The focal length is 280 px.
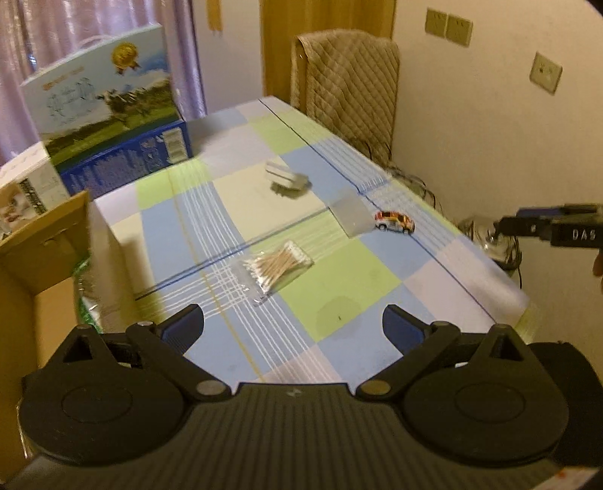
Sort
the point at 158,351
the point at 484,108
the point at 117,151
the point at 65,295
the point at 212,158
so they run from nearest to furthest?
the point at 158,351 < the point at 65,295 < the point at 117,151 < the point at 212,158 < the point at 484,108

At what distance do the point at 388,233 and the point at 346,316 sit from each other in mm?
162

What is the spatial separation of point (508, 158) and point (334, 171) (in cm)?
59.8

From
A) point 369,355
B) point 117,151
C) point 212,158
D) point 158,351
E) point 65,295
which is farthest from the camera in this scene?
point 212,158

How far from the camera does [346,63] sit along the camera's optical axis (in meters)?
0.730

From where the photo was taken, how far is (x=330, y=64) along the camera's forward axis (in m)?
0.710

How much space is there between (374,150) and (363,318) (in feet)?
2.747

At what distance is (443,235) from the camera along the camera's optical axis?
1.392 ft

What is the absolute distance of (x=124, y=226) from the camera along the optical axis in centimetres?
43.4

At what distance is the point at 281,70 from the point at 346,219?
1.762ft

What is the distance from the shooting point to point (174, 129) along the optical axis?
48.6 centimetres

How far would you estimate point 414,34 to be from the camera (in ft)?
2.314

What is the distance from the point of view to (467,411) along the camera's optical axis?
44 mm

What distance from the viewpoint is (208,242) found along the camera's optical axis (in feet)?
1.362

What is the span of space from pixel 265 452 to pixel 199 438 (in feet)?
0.044

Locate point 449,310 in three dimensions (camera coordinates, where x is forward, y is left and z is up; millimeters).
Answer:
(337, -214, -99)

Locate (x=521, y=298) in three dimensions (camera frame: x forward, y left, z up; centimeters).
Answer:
(33.6, -36.7, -9.7)

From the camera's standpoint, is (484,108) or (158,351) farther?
(484,108)

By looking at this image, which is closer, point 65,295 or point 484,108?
point 65,295

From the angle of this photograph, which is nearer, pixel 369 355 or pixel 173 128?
pixel 369 355

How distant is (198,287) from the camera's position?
366mm

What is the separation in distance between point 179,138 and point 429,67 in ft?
2.665

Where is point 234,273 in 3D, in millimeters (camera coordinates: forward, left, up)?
(381, 83, -49)
